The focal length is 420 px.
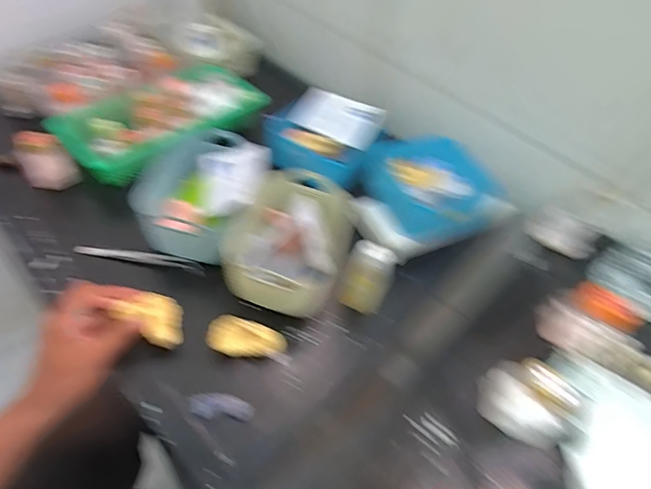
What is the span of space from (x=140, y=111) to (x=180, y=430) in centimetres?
46.7

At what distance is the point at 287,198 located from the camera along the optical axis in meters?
0.565

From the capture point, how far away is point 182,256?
20.48 inches

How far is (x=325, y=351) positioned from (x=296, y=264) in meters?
0.109

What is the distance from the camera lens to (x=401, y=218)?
2.182ft

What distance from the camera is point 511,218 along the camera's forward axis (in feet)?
2.187

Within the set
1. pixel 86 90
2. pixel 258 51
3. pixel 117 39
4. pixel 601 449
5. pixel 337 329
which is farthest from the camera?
pixel 258 51

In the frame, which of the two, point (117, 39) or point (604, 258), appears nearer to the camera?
point (604, 258)

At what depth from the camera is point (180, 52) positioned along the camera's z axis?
729 mm

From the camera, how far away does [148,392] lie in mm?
439

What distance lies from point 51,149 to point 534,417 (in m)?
0.637

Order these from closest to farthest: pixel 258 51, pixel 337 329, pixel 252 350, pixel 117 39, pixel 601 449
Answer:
pixel 601 449, pixel 252 350, pixel 337 329, pixel 117 39, pixel 258 51

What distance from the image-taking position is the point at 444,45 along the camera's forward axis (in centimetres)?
132.8

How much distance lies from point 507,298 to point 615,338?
14.5 cm

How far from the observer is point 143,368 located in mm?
469

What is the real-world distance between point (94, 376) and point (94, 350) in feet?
0.079

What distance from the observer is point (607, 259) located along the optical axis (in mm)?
563

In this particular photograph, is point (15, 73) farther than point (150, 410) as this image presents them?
Yes

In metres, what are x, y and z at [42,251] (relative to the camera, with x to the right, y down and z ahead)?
(-0.353, 0.009, 0.501)

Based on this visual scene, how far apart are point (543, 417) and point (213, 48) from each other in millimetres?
742

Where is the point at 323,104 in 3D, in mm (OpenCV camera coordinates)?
(-5, -227, 689)

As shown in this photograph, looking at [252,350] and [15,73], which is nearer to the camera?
[252,350]

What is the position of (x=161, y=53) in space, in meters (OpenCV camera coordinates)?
(-0.284, -0.329, 0.711)
